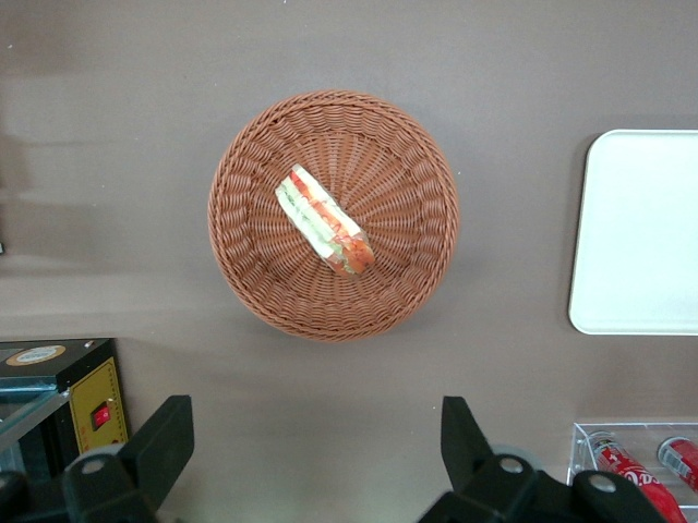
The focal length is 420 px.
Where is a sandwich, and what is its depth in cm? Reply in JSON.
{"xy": [323, 219], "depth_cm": 44.1}
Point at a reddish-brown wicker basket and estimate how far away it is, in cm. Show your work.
Position in the image: (244, 256)
Opposite edges: (333, 90), (333, 341)
Size in pixels = 341 - 90 = 251 px
Real size ≈ 29.0 cm
Depth = focal length · real size / size in pixels = 420 · 29.0 / 251 = 48.5 cm
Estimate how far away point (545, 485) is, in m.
0.103
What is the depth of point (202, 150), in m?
0.532
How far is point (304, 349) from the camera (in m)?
0.585
